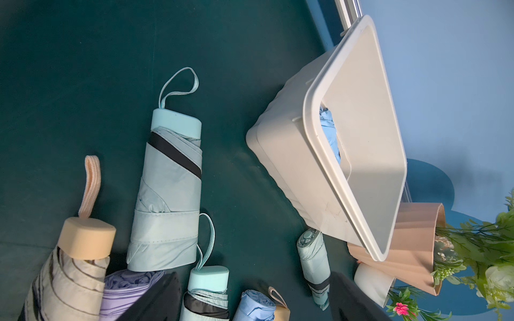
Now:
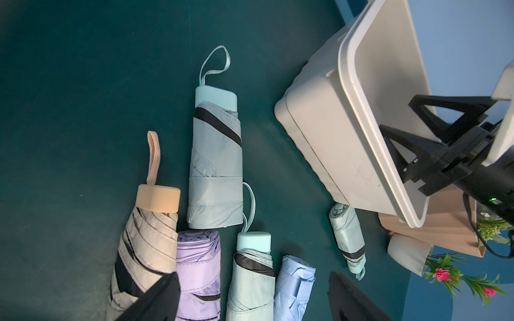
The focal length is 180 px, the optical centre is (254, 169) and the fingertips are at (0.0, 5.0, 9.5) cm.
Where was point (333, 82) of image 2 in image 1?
[300, 128]
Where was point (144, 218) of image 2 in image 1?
[61, 265]
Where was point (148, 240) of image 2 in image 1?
[60, 295]
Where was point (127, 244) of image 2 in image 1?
[35, 295]
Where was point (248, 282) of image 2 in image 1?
out of view
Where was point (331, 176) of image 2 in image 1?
[302, 205]
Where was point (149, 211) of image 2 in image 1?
[69, 257]
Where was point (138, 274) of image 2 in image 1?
out of view
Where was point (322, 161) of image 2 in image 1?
[293, 192]
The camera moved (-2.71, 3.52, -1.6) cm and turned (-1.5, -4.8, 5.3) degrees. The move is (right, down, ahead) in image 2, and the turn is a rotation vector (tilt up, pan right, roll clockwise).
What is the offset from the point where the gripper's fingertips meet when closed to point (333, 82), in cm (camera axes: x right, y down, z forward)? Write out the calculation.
In image 1: (300, 128)
Lens distortion: small, but non-square pixels can throw off triangulation
Estimated depth ≈ 18.2 cm
Right of the camera ≈ 8.1 cm
Down from the camera ≈ -8.2 cm
From the fingertips = (right, down, depth) - fingertips = (8.1, -8.2, 18.2) - (0.0, 5.0, 9.5) = (8.1, -13.2, 8.7) cm
Between the fingers? no
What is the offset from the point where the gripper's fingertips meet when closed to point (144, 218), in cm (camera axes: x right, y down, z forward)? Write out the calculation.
In image 1: (61, 265)
Lens distortion: small
Corrected for the turn = (61, 265) rotated by (1.5, 4.8, -5.3) degrees = (101, 267)
Shift in y = 267 - 218 = 49 px
Pixels from centre = 267 - 169 = 98 px
Depth = (focal length * move down - pixels from centre * move ahead) / shift = (180 * 3.52 - 98 * (-1.6)) / 49 = (633.6 - (-156.8)) / 49 = 790.4 / 49 = 16.1 cm
Right of the camera ≈ -9.8 cm
Down from the camera ≈ 4.2 cm
From the fingertips = (right, down, depth) - fingertips = (-9.8, 4.2, 16.1) - (0.0, 5.0, 9.5) = (-9.8, -0.8, 6.6) cm
Between the fingers? no
